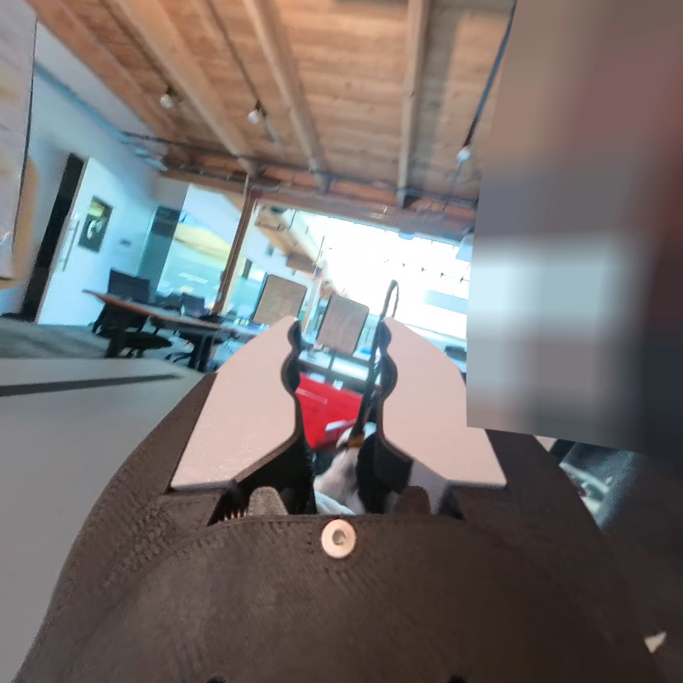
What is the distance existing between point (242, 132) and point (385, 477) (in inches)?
208.27

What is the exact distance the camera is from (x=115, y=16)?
290.8 cm

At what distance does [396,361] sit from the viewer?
97 mm

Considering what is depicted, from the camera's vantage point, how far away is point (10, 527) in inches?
8.96

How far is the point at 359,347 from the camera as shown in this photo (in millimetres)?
3464

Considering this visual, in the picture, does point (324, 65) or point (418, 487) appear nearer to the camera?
point (418, 487)

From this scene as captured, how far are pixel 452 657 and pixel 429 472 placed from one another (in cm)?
2.9

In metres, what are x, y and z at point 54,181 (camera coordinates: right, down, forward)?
(-3.799, -2.117, 3.795)

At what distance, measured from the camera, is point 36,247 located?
3803 millimetres

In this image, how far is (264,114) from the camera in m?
3.61

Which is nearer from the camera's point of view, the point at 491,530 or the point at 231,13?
the point at 491,530

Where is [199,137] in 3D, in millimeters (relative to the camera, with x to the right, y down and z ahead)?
(-2278, -3276, 4594)

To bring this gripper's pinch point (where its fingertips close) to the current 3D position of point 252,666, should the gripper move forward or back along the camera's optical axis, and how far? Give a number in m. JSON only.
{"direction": "back", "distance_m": 0.106}

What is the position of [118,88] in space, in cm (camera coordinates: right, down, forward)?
(-283.4, -321.9, 364.9)

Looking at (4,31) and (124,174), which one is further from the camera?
(124,174)

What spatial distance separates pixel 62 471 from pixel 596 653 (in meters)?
0.44

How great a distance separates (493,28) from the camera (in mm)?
2071

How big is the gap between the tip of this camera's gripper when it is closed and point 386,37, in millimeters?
3342

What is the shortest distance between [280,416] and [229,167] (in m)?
6.09

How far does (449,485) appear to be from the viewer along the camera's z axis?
0.06 m

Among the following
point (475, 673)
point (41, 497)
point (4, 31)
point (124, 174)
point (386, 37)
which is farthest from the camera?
point (124, 174)

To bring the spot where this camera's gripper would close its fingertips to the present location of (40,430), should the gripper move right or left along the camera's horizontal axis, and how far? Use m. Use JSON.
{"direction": "left", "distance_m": 0.384}

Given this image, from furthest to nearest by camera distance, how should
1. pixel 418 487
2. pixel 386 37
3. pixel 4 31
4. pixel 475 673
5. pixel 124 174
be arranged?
pixel 124 174 → pixel 386 37 → pixel 4 31 → pixel 418 487 → pixel 475 673

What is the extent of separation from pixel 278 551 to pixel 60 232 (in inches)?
226.43

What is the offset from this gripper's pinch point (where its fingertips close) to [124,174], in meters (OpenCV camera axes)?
(-3.482, -2.668, 4.451)

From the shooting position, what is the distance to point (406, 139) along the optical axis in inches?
117.72

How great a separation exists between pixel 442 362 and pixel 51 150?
226.32 inches
